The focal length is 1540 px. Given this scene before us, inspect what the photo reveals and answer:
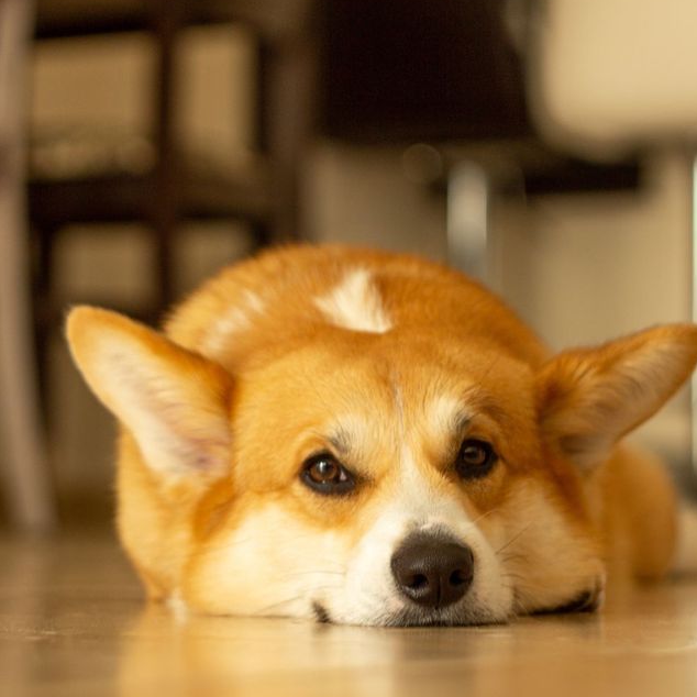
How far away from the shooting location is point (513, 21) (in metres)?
4.08

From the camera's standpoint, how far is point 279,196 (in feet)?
12.6

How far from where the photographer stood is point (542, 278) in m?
6.24

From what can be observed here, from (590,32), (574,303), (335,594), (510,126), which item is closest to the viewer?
(335,594)

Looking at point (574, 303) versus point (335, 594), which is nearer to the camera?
point (335, 594)

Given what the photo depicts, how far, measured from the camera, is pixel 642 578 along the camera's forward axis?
2265 millimetres

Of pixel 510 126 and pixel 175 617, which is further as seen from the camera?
pixel 510 126

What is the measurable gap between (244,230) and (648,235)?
2300 millimetres

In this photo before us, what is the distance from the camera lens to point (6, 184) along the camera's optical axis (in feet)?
10.5

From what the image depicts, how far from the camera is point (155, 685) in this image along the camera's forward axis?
119cm

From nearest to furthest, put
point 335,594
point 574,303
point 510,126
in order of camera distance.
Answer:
point 335,594
point 510,126
point 574,303

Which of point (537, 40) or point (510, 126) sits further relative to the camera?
point (510, 126)

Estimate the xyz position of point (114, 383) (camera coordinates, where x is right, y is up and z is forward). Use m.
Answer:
(-0.28, -0.04, 1.83)

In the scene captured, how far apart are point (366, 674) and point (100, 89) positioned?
435 cm

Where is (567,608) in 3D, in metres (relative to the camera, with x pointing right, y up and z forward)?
(0.26, -0.30, 1.80)

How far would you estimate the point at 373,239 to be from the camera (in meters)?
5.81

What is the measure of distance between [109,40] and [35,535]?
1886 millimetres

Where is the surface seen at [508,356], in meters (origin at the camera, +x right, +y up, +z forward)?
(0.19, -0.01, 1.85)

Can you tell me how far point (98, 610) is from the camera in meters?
1.79

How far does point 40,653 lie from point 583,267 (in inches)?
197

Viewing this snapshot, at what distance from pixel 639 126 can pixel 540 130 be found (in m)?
1.04

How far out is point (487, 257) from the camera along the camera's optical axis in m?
5.32

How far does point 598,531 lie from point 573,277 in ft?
14.4
